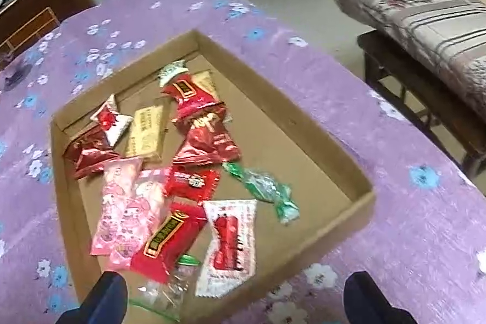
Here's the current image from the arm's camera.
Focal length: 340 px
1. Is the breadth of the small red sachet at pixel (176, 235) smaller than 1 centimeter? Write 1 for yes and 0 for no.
0
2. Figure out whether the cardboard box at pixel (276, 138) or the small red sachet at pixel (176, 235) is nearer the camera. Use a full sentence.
Of the cardboard box at pixel (276, 138) and the small red sachet at pixel (176, 235), the one nearer the lens is the small red sachet.
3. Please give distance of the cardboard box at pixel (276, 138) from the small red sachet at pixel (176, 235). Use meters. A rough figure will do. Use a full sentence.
The Euclidean distance from the cardboard box at pixel (276, 138) to the small red sachet at pixel (176, 235) measures 0.12 meters.
